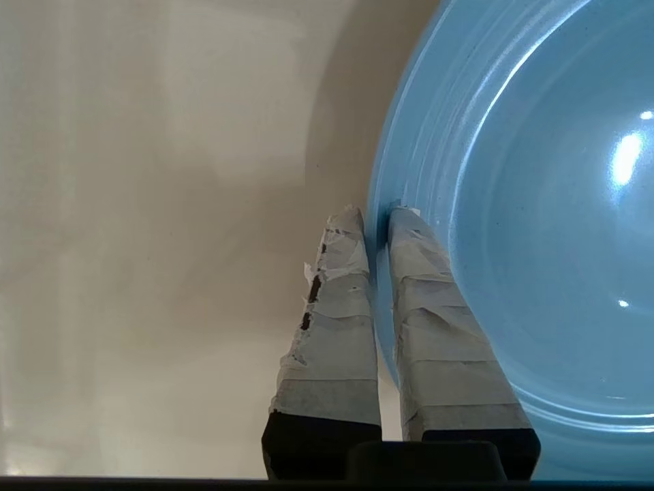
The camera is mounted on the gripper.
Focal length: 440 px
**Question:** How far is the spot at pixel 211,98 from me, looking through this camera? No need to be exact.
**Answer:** 12 cm

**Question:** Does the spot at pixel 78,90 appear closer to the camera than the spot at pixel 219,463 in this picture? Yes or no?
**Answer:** yes

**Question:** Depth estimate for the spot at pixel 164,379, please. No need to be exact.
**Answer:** 16 cm

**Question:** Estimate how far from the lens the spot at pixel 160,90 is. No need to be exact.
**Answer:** 12 cm

